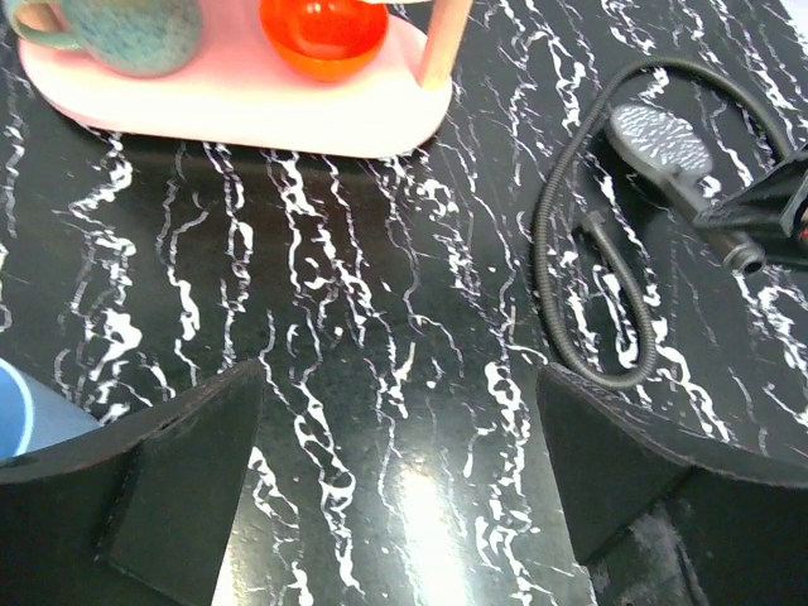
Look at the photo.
To be level with the teal mug at x=144, y=38, the gripper must still advance 33.9 centimeters.
To be level with the hose at x=644, y=369, the gripper must still advance 16.5 centimeters.
To be level with the light blue cup at x=38, y=419, the gripper must still advance 3.8 centimeters.
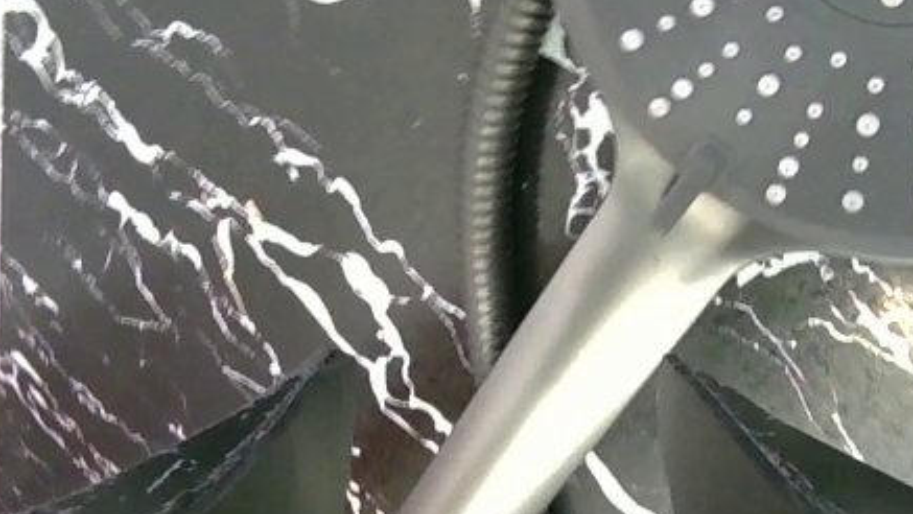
To be level with the black hose at x=506, y=72, the gripper must still advance 7.1 centimeters.
To be level with the handle at x=663, y=243, the gripper must still advance 2.5 centimeters.
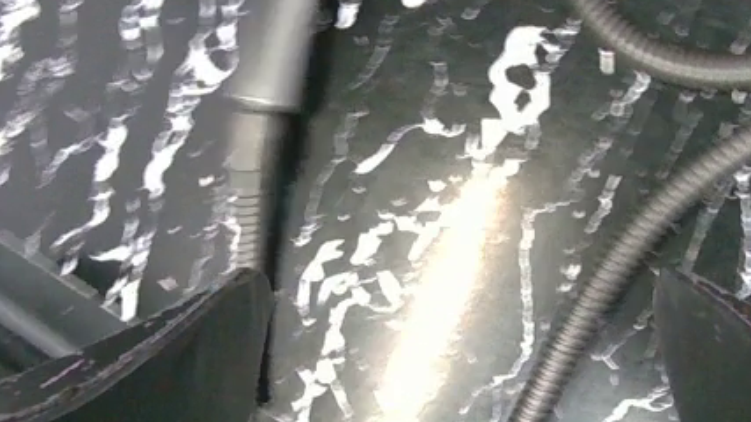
To be level with the ribbed hose at x=693, y=69, the gripper must still advance 11.7 centimeters.
